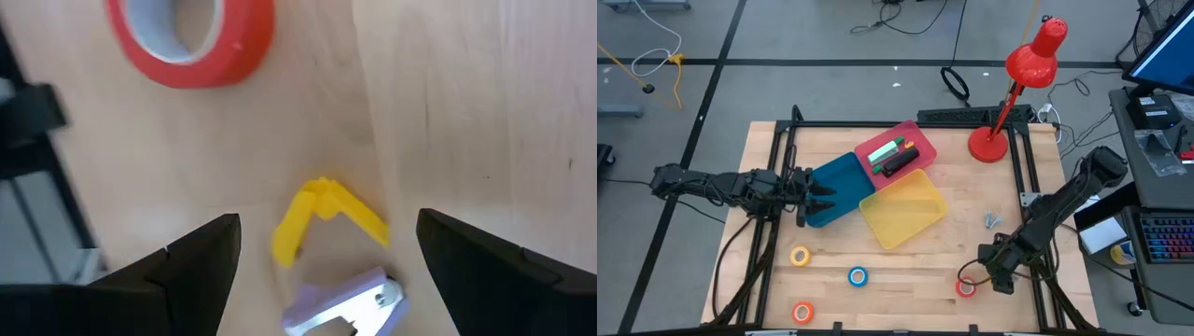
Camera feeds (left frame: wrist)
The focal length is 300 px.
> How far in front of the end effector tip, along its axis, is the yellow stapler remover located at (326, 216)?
Still 1.3cm.
